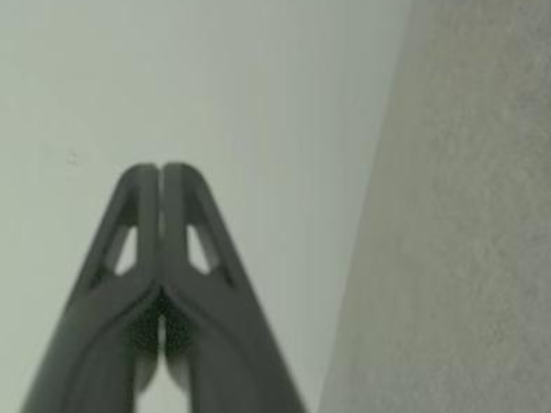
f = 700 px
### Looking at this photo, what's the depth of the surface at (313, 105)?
68.7 cm

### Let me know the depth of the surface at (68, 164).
67.0 cm

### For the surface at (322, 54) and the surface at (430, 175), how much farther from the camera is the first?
29.9 cm

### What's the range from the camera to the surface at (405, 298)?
38.9 cm

